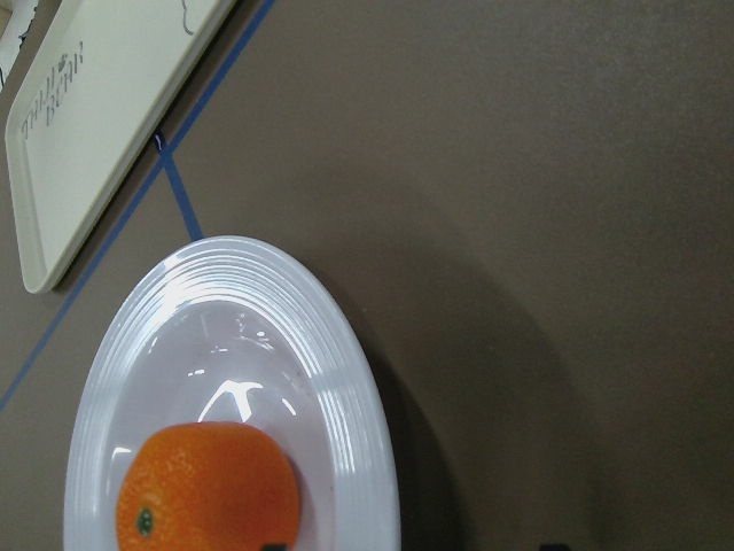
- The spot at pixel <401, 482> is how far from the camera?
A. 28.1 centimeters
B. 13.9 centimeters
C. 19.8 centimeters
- C
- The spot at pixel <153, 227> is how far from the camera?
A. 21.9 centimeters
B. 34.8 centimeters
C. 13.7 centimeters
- B
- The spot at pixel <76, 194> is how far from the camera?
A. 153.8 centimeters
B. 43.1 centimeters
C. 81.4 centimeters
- B
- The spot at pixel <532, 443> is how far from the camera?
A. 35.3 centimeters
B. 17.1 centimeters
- B
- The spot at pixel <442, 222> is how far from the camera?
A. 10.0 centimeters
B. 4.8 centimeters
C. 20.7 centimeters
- C
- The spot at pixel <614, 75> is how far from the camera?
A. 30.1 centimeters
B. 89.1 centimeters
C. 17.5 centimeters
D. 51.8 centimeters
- C
